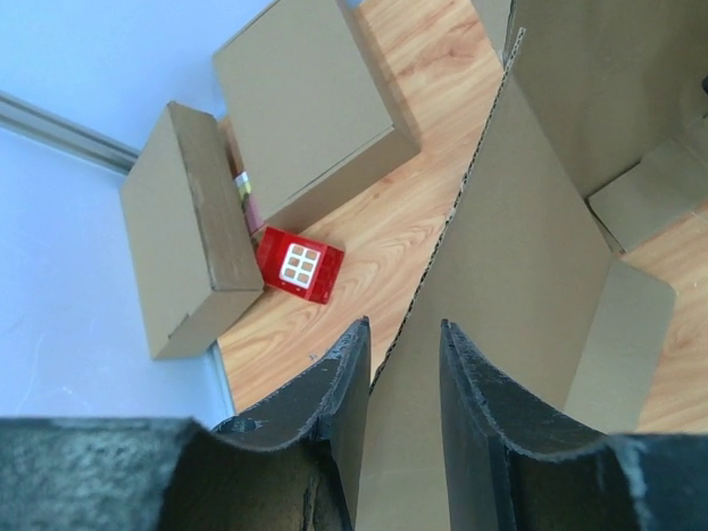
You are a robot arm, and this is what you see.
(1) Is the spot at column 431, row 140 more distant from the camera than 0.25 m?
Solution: yes
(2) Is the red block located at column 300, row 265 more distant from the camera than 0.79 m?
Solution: no
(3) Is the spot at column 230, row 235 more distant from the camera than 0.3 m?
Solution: yes
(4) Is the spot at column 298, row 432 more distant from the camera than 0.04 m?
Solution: yes
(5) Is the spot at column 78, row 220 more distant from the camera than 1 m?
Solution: no
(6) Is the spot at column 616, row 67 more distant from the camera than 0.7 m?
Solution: no
